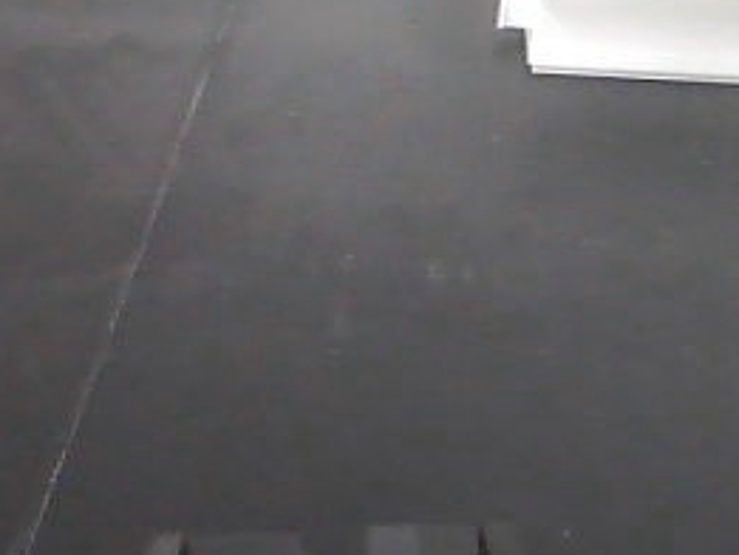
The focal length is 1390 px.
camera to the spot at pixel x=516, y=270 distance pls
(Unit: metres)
0.459 metres.
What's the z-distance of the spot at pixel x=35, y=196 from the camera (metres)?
0.486 metres.
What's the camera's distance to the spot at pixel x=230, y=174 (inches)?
20.0 inches.
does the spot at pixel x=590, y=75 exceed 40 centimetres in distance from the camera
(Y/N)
Y.
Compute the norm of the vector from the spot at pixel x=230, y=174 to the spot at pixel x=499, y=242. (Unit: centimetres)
10.4 centimetres.
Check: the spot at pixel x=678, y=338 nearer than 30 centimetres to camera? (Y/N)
N.
